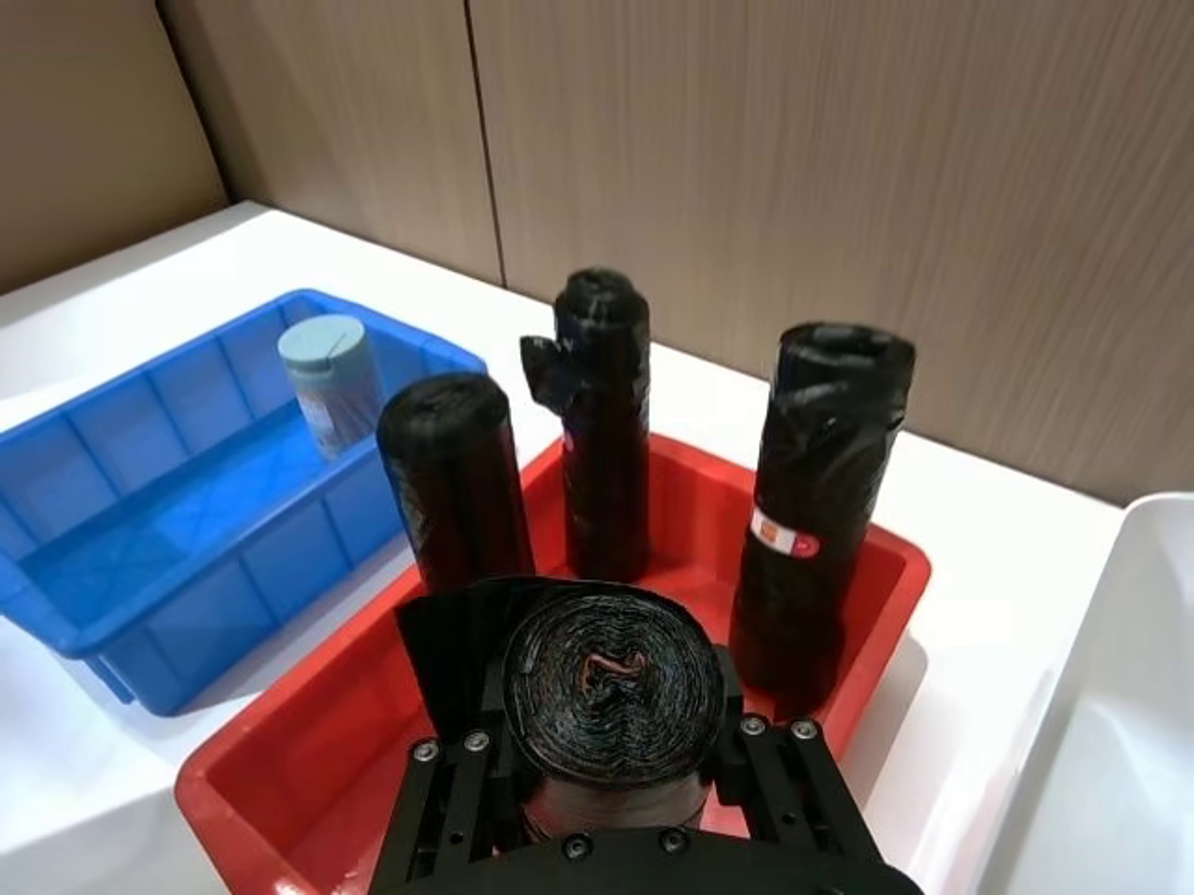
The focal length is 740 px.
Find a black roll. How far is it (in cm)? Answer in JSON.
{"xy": [444, 442], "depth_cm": 22.4}
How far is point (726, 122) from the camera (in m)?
0.428
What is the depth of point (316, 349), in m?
0.409
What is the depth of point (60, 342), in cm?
59.2
